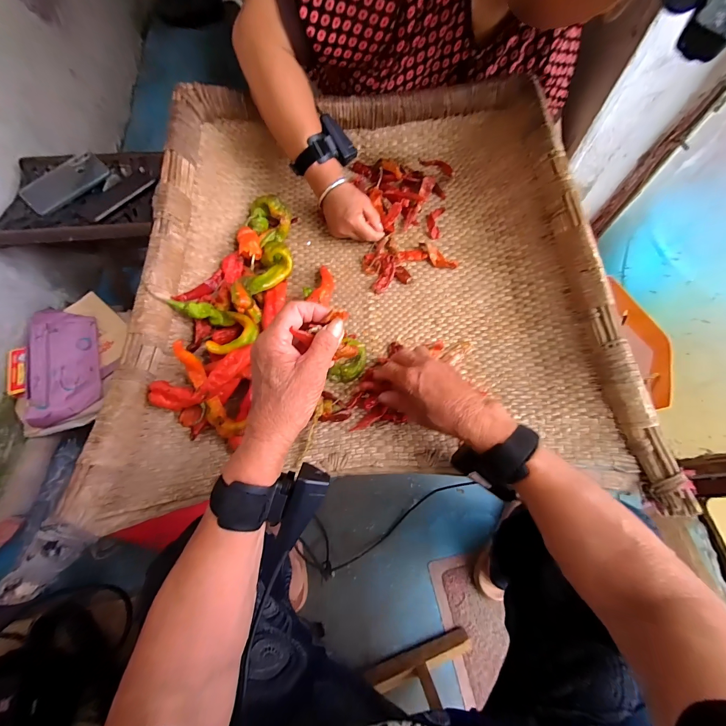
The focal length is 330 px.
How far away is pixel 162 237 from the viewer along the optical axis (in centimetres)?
43.7

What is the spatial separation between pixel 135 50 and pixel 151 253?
1656mm

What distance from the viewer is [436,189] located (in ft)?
1.966

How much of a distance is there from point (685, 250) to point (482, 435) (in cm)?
78.0

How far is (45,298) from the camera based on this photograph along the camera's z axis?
78.7 cm

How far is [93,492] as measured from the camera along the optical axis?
1.096 feet

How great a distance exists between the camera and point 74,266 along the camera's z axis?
0.855 meters

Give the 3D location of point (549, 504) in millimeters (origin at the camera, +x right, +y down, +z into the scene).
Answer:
(166, 126, 290)

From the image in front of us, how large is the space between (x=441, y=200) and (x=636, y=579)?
58.3 cm

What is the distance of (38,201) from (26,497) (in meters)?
0.600

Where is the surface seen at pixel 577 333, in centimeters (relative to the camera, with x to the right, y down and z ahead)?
(29.8, -4.1, 45.1)

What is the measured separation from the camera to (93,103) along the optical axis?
1.060 metres

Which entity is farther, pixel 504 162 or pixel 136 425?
pixel 504 162

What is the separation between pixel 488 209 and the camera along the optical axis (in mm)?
561

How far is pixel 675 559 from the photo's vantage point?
25.1 centimetres

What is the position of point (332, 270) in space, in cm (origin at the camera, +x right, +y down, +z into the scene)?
(-4.9, -15.3, 53.8)

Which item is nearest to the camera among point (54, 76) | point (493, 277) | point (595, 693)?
point (595, 693)

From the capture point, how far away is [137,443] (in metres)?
0.374

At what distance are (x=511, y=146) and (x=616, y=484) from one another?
53.7cm

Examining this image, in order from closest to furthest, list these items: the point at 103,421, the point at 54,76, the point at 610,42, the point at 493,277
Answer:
the point at 103,421 < the point at 493,277 < the point at 610,42 < the point at 54,76

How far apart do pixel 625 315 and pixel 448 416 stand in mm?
510

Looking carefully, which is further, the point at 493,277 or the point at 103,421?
the point at 493,277

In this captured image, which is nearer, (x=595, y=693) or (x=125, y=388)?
(x=595, y=693)
